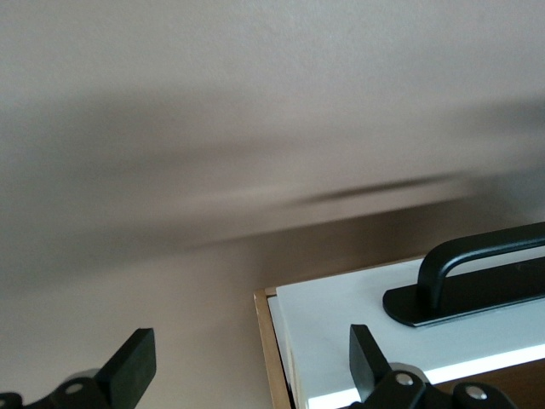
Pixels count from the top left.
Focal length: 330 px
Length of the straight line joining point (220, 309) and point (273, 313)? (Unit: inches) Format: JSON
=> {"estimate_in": 2.6}
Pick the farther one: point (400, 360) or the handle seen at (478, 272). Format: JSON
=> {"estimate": "handle seen at (478, 272)"}
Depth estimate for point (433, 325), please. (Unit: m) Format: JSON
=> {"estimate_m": 0.221}
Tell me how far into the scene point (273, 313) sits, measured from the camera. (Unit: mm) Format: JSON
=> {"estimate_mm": 309}
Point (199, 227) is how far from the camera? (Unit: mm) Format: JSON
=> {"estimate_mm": 304}
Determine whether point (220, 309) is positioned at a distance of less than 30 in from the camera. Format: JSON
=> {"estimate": true}
